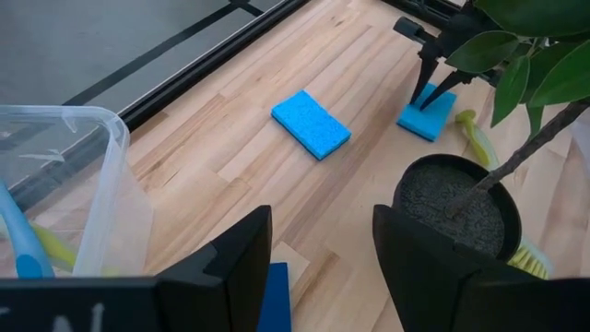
Query: Which would a tape measure from the camera show a smaller reading for, the blue brush at (31, 261) or the blue sponge at (301, 115)?
Result: the blue brush
Query: In a camera frame with z pointing forward, is the z-offset from the blue brush at (31, 261) to the blue sponge at (301, 115) positive or negative?
Result: positive
Query: Suppose a hand passes sideways just in front of the lens, blocking the blue brush at (31, 261) earlier than the blue sponge at (301, 115). From which side, left or right, did it enter?
Result: left
Query: When the wrist drifts left in the image from above the blue brush at (31, 261), is it going toward or away from the blue sponge at (301, 115)?
Result: away from
